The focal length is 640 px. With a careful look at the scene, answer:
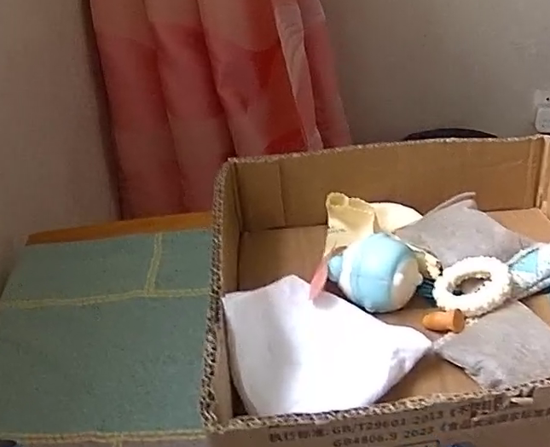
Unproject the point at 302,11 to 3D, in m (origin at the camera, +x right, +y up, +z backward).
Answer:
(0.045, 0.333, -0.961)

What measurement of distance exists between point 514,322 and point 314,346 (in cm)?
11.6

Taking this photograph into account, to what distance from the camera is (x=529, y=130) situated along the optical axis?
1372 mm

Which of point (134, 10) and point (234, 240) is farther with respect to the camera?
point (134, 10)

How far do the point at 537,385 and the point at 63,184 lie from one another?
567mm

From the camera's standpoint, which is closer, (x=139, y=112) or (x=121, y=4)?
(x=121, y=4)

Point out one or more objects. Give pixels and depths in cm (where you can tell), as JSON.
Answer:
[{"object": "open cardboard box", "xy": [385, 442], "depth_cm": 25.2}, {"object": "blue round toy", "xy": [371, 270], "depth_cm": 36.6}, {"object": "cream cloth", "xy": [354, 219], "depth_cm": 46.0}, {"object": "white pouch", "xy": [311, 351], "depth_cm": 35.1}, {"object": "white ring", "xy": [473, 283]}]

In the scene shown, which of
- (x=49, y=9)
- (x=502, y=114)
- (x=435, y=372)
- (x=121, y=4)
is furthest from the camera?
(x=502, y=114)

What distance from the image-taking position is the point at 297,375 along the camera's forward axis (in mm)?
337

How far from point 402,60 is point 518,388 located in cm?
112.4

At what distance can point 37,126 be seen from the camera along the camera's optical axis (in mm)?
611

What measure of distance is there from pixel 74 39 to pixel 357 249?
550mm

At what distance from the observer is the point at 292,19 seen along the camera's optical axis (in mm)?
887

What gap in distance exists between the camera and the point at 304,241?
1.529 ft

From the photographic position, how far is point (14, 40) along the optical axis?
561 millimetres

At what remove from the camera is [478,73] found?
1300 mm

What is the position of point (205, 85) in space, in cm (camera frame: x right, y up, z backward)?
(-9.4, 19.1, -86.3)

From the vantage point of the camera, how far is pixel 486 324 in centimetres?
34.6
